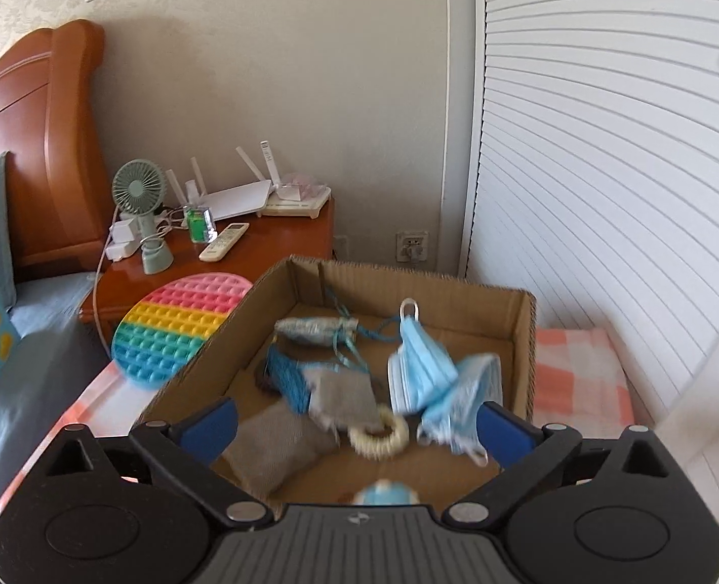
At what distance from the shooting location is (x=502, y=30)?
0.542m

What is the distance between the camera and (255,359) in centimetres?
35.0

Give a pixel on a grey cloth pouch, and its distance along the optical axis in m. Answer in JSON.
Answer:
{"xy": [275, 454], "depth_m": 0.246}

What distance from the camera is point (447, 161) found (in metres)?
0.852

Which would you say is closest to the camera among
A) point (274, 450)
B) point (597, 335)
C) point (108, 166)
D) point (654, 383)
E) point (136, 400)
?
point (274, 450)

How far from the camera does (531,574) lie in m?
0.035

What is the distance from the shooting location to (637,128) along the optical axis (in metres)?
0.281

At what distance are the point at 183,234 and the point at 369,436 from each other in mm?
663

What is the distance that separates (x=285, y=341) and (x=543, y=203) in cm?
43.3

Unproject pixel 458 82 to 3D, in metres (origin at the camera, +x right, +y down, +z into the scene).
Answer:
(0.220, -0.474, 0.735)

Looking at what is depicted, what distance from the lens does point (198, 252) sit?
26.77 inches

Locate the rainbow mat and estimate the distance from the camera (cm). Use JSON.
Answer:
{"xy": [179, 330], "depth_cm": 39.9}

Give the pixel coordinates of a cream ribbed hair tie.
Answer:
(377,436)

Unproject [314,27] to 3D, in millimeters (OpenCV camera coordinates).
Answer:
(-96, -578, 670)

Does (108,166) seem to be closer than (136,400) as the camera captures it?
No

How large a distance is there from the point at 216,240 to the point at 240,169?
26.7 centimetres

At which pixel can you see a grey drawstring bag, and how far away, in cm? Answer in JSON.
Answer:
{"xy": [316, 329], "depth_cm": 33.9}

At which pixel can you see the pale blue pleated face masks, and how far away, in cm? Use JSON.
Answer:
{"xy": [437, 373], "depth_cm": 26.3}

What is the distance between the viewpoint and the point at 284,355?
331mm

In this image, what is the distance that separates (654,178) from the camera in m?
0.272

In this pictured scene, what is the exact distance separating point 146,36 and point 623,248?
0.993 meters

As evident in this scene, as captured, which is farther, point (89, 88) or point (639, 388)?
point (89, 88)
